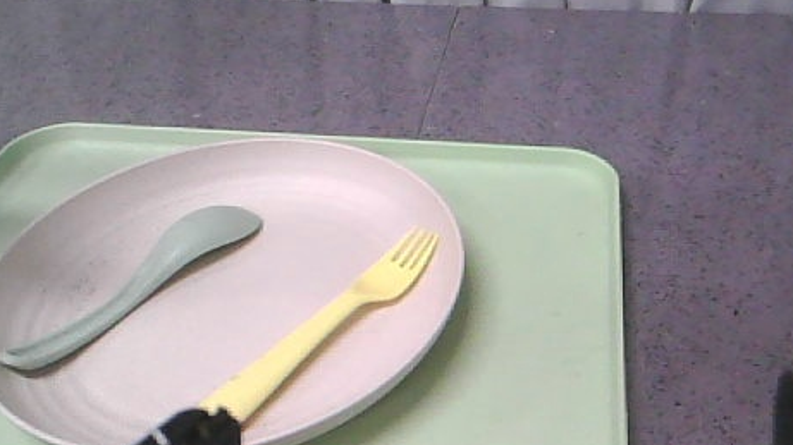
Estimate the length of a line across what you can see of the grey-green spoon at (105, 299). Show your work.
True span ≈ 13.8 cm
Edge pixels: (8, 365), (242, 208)
Span in the image = √((242 − 8)² + (365 − 208)²) = 282 px
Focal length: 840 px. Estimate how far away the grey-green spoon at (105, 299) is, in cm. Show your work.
Depth = focal length × true span ÷ span in the image = 840 × 13.8 ÷ 282 = 41.1 cm
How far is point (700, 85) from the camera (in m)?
0.608
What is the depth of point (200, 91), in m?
0.606
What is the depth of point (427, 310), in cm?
40.6
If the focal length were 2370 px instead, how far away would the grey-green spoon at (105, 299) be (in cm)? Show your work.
Depth = focal length × true span ÷ span in the image = 2370 × 13.8 ÷ 282 = 116.0 cm
